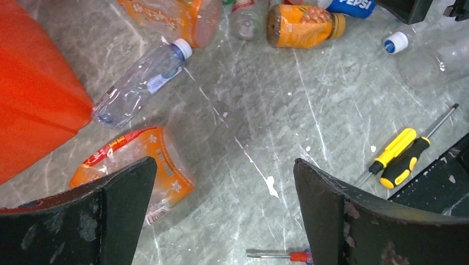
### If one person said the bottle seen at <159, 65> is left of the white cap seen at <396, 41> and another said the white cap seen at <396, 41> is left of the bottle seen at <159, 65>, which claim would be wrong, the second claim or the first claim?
the second claim

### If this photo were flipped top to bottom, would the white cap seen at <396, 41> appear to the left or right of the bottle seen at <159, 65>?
right

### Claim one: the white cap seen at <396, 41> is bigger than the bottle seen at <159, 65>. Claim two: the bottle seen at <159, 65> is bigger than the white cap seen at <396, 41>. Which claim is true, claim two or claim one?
claim two

